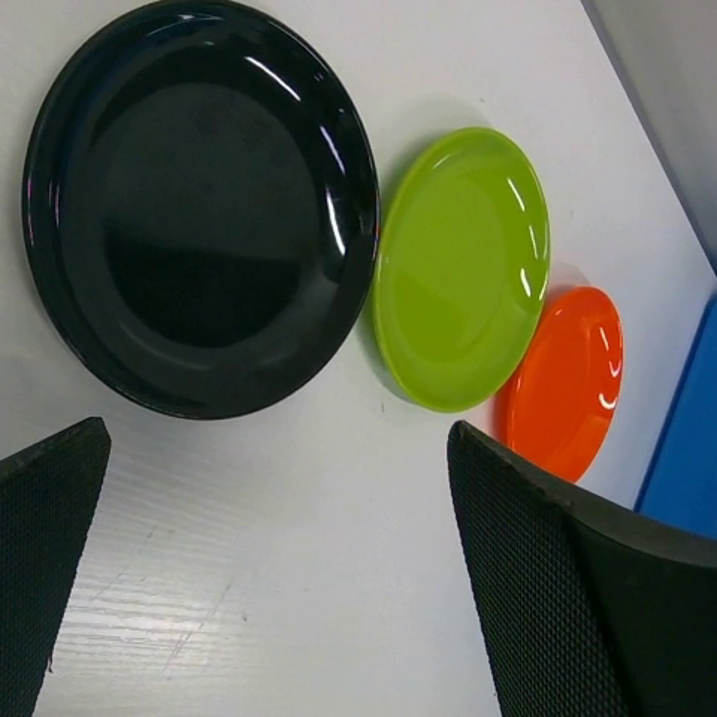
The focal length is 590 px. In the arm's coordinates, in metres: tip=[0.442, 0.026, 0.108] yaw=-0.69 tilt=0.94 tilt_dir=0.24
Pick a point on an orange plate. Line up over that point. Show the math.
Orange plate: at (560, 396)
Where the gripper would land: (144, 381)
Error right in the image ≈ 0.322 m
Error up in the image ≈ -0.054 m
Image right, in the arm's axes = (cos(yaw), sin(yaw)) = (cos(-0.69), sin(-0.69)) = (0.771, -0.637)
Image up, in the arm's axes = (-sin(yaw), cos(yaw)) = (0.637, 0.771)
Move = error right · image right + error up · image up = 0.322 · (0.771, -0.637) + (-0.054) · (0.637, 0.771) = (0.214, -0.247) m
Goal = tip + move = (0.442, 0.026) + (0.214, -0.247) = (0.656, -0.221) m
Distance to move = √(0.214² + (-0.247)²) = 0.327 m
Lined up before moving (within 0.02 m)? 0.327 ≥ 0.02, so no
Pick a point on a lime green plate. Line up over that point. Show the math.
Lime green plate: at (465, 245)
Where the gripper would land: (144, 381)
Error right in the image ≈ 0.193 m
Error up in the image ≈ 0.050 m
Image right, in the arm's axes = (cos(yaw), sin(yaw)) = (cos(-0.69), sin(-0.69)) = (0.771, -0.637)
Image up, in the arm's axes = (-sin(yaw), cos(yaw)) = (0.637, 0.771)
Move = error right · image right + error up · image up = 0.193 · (0.771, -0.637) + 0.050 · (0.637, 0.771) = (0.181, -0.084) m
Goal = tip + move = (0.442, 0.026) + (0.181, -0.084) = (0.623, -0.058) m
Distance to move = √(0.181² + (-0.084)²) = 0.200 m
Lined up before moving (within 0.02 m)? 0.200 ≥ 0.02, so no
